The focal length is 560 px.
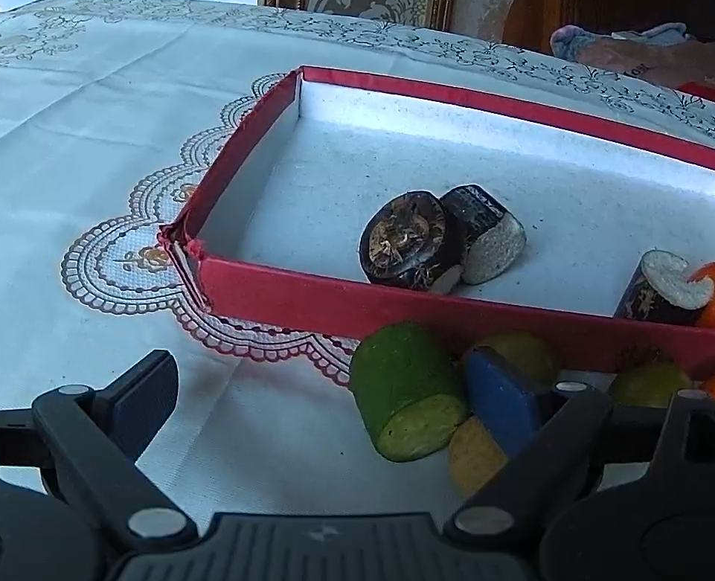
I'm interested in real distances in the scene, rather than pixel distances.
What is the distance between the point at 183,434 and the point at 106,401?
0.06 m

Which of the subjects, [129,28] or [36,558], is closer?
[36,558]

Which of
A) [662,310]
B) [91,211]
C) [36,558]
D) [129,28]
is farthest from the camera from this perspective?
[129,28]

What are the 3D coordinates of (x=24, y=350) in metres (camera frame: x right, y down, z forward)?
(-0.116, 0.024, 0.171)

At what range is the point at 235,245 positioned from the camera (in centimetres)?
23.1

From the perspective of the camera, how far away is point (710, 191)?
1.108 ft

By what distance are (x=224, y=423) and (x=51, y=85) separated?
1.053 ft

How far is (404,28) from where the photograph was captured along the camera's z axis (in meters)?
0.58

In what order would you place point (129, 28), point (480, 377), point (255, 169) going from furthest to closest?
point (129, 28)
point (255, 169)
point (480, 377)

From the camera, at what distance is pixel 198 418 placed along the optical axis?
6.51 inches

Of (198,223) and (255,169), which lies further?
(255,169)

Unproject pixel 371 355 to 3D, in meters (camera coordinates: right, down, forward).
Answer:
(0.004, 0.019, 0.164)

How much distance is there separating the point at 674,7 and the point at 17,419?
1.86 meters

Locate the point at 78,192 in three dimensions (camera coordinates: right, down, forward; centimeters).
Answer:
(-13.8, -4.6, 24.8)

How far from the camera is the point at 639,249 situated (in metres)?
0.27

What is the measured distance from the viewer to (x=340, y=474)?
0.16m

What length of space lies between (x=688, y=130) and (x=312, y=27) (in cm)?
40.2

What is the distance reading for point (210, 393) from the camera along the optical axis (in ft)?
0.57

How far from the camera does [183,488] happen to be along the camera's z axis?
146 mm

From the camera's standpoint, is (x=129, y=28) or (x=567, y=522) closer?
(x=567, y=522)

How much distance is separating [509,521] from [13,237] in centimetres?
23.5

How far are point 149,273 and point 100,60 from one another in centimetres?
28.6

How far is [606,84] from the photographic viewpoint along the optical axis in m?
0.54
